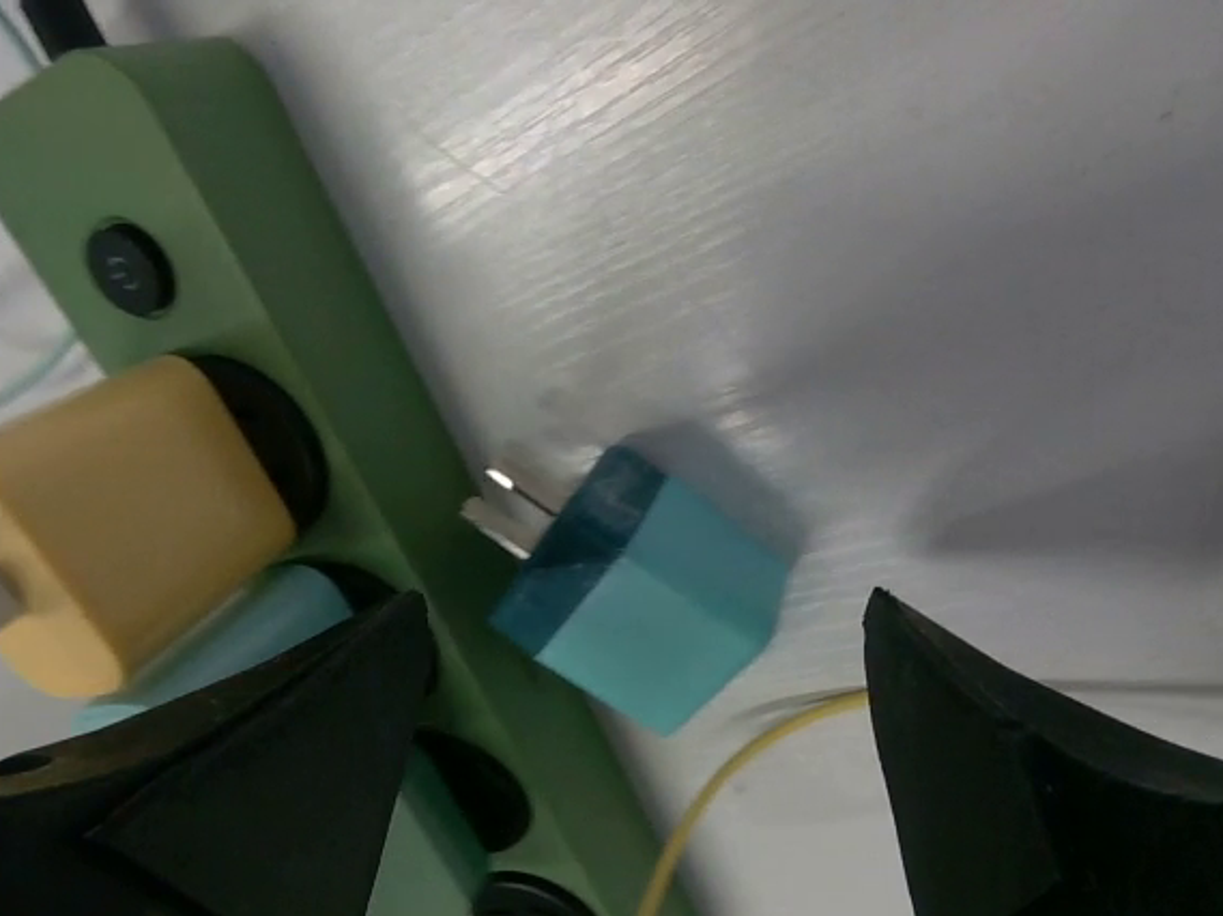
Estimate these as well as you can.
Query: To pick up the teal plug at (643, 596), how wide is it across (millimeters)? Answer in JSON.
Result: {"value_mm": 44}
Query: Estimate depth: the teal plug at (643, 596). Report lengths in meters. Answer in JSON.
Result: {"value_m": 0.152}
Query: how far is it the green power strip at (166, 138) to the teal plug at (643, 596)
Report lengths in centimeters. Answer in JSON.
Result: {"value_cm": 10.6}
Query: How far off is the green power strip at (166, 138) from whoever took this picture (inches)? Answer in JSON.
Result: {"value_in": 5.1}
